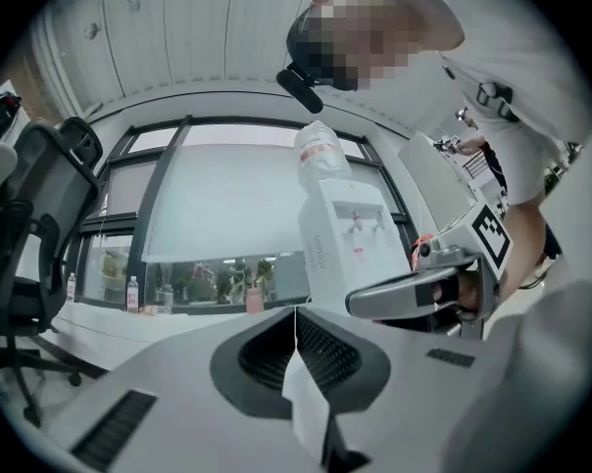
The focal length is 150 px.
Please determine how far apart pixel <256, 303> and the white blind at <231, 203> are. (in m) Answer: 0.853 metres
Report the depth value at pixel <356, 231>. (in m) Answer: 0.498 metres
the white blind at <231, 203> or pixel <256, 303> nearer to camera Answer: Pixel <256, 303>
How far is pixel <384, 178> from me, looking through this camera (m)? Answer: 1.747 metres
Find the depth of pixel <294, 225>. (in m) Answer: 1.209 metres
